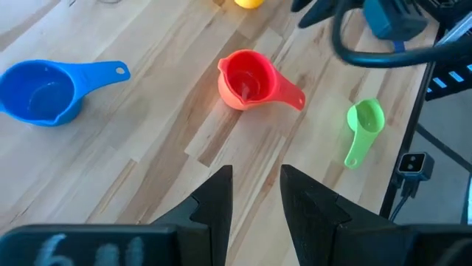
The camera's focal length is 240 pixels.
Q1. How far are you from the blue cup? Measure from the fingertips.
A1. 33.9 centimetres

